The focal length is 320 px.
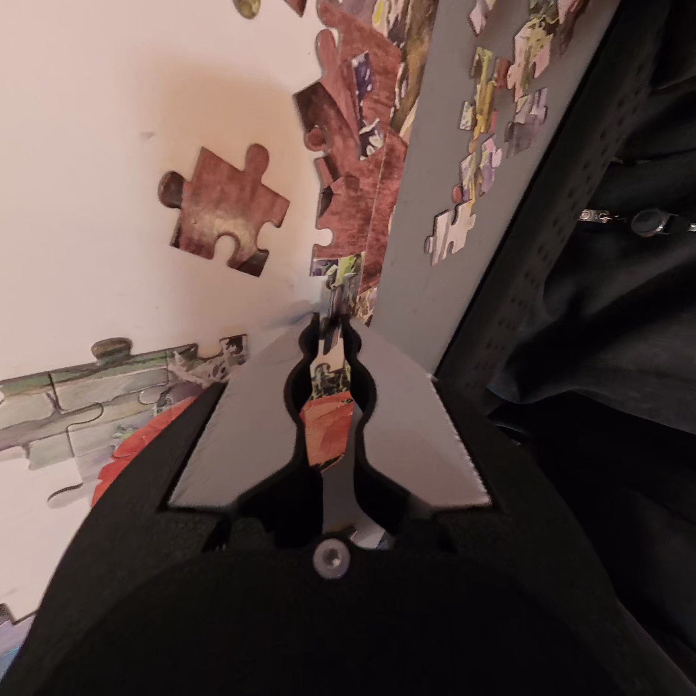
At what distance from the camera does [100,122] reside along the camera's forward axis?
7.7 cm

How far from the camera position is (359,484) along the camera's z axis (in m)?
0.08

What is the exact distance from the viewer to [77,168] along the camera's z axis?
7.7 centimetres

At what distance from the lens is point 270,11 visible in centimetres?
9.1

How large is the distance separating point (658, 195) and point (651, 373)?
193 millimetres

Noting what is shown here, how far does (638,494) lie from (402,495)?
35.6 centimetres

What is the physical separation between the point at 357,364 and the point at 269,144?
0.08m

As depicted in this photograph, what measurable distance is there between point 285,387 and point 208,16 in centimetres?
9.9

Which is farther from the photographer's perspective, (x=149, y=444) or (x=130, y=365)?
(x=130, y=365)

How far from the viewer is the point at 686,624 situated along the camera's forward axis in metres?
0.23

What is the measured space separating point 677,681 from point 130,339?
0.36 meters

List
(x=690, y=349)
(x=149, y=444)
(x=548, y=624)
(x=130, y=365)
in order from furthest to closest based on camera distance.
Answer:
(x=690, y=349), (x=130, y=365), (x=149, y=444), (x=548, y=624)

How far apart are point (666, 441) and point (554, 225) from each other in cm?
24.3

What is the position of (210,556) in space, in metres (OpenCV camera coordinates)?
(-0.022, 0.033, 0.051)

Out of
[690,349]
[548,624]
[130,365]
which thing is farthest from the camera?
[690,349]

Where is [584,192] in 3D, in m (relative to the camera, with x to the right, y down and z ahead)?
(0.195, -0.129, 0.278)

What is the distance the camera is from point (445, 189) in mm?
183

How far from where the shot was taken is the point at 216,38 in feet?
0.28

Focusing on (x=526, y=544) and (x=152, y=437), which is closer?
(x=526, y=544)

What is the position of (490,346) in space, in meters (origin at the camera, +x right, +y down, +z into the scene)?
(0.123, -0.001, 0.290)

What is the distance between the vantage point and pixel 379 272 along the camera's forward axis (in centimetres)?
17.5

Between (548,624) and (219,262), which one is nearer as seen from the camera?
(548,624)

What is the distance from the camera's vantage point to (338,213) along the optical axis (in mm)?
138
